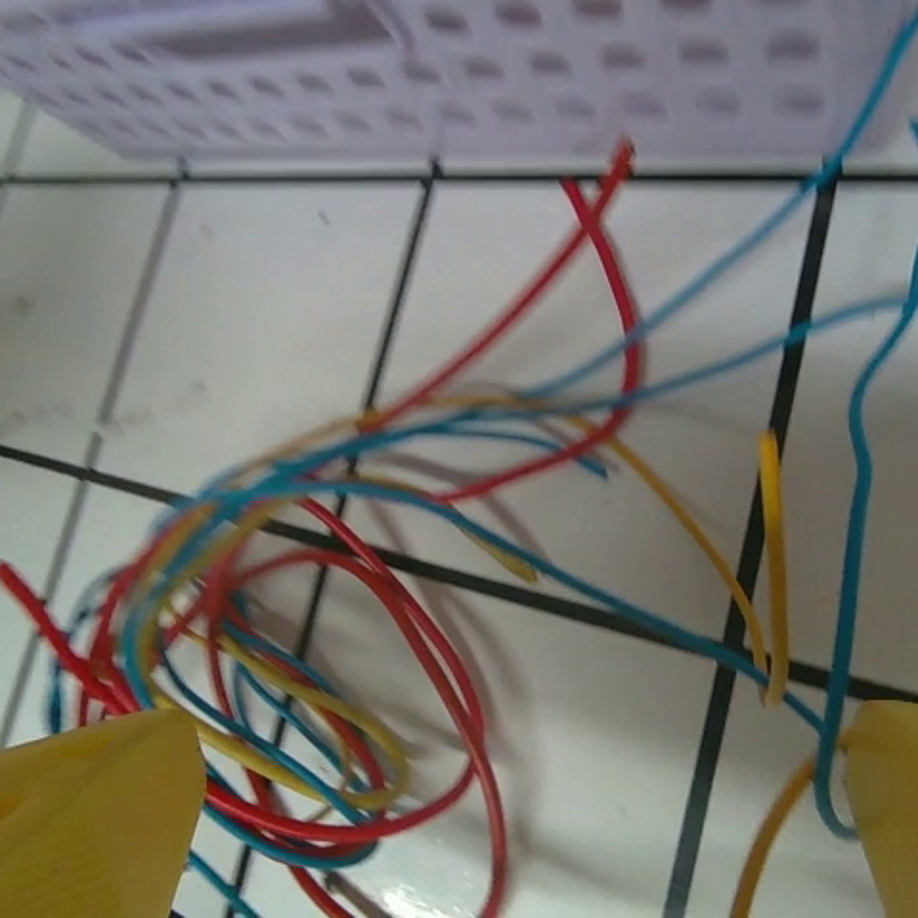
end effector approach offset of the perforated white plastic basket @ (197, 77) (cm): 13.2
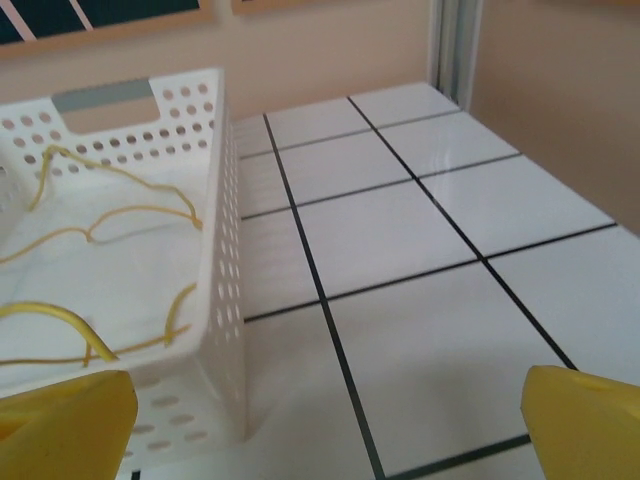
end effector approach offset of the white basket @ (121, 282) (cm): 15.2
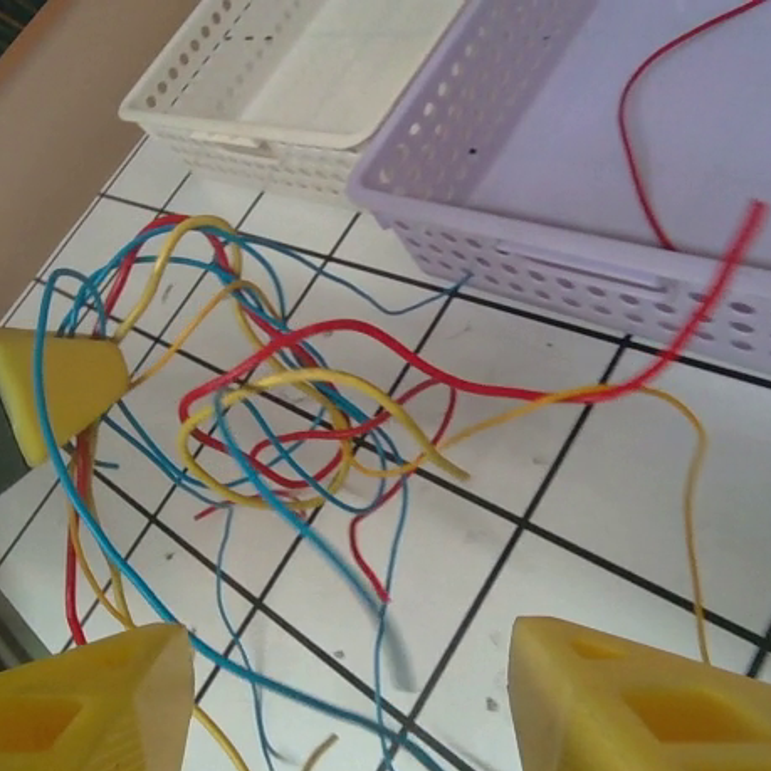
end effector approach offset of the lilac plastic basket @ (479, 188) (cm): 34.6
